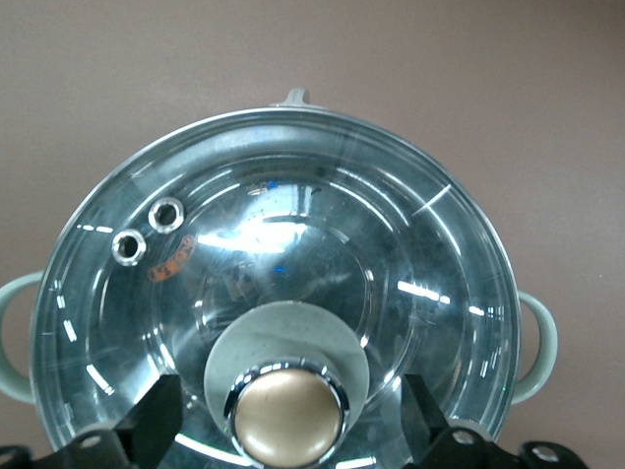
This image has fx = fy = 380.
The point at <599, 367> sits 353 millimetres from the camera.
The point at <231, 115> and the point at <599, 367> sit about 400 millimetres from each other.
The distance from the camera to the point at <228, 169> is 182 millimetres.
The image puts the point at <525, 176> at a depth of 331 millimetres.
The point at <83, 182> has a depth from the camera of 302 millimetres.
